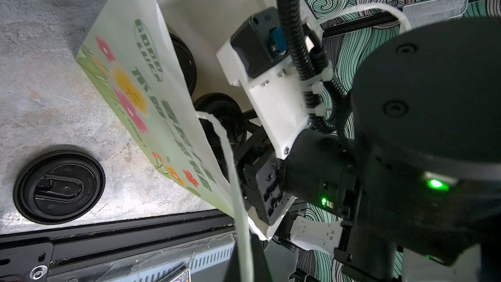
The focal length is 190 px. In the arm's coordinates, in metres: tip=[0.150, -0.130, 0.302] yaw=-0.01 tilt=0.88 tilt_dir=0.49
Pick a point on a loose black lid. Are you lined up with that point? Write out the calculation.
Loose black lid: pixel (59, 186)
Spot straight below the gripper: (101, 155)
Gap right in the image: about -0.051 m
Gap up in the image: about -0.027 m
Image right, in the arm's axes = (cos(yaw), sin(yaw)) = (cos(-0.01), sin(-0.01)) = (1.000, -0.010)
Image up, in the arm's axes = (-sin(yaw), cos(yaw)) = (0.010, 1.000)
Move = gap right * image right + gap up * image up = -0.051 * (1.000, -0.010) + (-0.027) * (0.010, 1.000) = (-0.051, -0.026) m
Target = tip + move = (0.150, -0.130) + (-0.051, -0.026) = (0.099, -0.156) m
Distance to move = sqrt((-0.051)^2 + (-0.026)^2) = 0.057 m
Lined up (within 0.02 m)? 0.057 >= 0.02, so no
